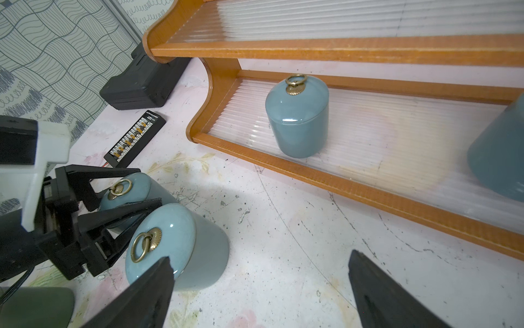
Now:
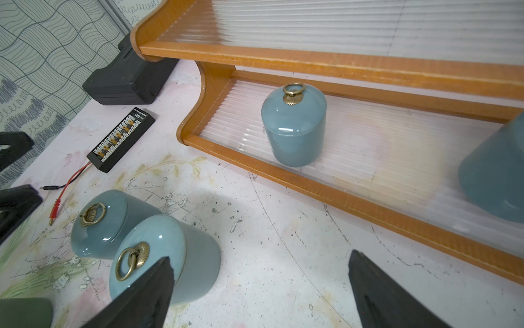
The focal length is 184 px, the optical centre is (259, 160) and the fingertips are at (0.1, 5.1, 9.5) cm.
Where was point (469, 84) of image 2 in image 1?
[463, 55]
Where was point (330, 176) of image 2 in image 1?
[336, 166]
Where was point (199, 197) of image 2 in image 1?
[208, 191]
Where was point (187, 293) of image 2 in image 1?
[197, 280]
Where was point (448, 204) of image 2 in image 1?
[459, 189]
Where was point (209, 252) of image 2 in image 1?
[218, 241]
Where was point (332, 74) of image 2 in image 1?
[330, 58]
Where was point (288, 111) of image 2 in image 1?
[291, 101]
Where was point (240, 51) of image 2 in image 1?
[243, 45]
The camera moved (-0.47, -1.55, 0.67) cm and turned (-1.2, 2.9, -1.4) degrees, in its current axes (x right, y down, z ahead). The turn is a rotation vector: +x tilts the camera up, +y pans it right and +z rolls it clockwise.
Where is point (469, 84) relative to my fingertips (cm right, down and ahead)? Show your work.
In image 1: (463, 55)
Lens distortion: small, but non-square pixels can throw off triangulation
Depth by eye ≈ 10.1 cm
Right of the camera ≈ 11.6 cm
Down from the camera ≈ -3.9 cm
From the fingertips = (right, down, depth) - fingertips = (11.6, -3.9, 10.1) - (0.1, 5.1, 9.5) = (11.5, -9.0, 0.6) cm
Would the fingertips close on that exact spot? no
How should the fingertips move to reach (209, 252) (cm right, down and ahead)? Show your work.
In image 1: (218, 241)
Lens distortion: small, but non-square pixels can throw off triangulation
Depth by eye ≈ 21.8 cm
Right of the camera ≈ -6.0 cm
Down from the camera ≈ 10.2 cm
From the fingertips = (right, down, depth) - fingertips = (-6.0, 10.2, 21.8) - (0.1, 5.1, 9.5) = (-6.1, 5.1, 12.3) cm
Would the fingertips close on that exact spot? no
